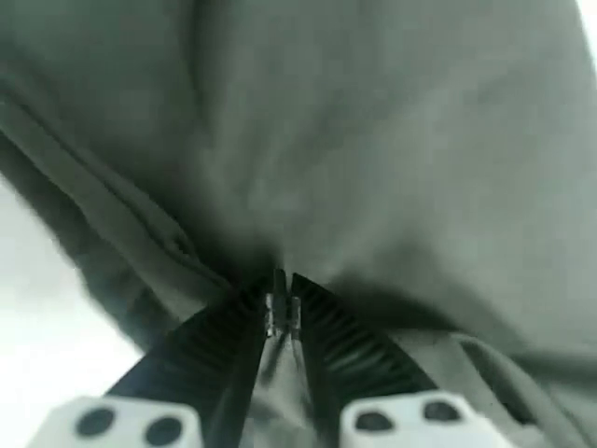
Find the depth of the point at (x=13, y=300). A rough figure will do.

About 13 centimetres

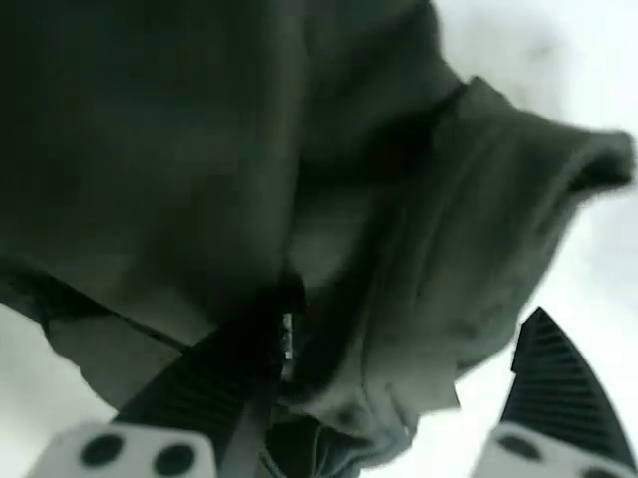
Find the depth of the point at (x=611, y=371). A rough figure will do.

About 16 centimetres

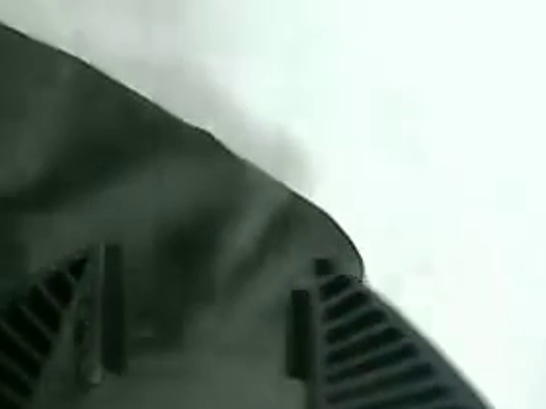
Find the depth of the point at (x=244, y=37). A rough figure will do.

About 16 centimetres

